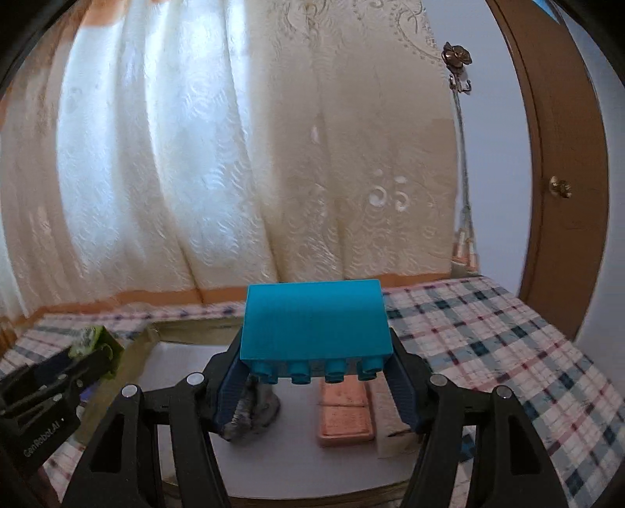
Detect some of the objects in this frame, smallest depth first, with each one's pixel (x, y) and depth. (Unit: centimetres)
shallow white tray: [287, 461]; 14.1 cm
gray crumpled object: [258, 407]; 15.9 cm
pink rectangular block: [346, 419]; 15.9 cm

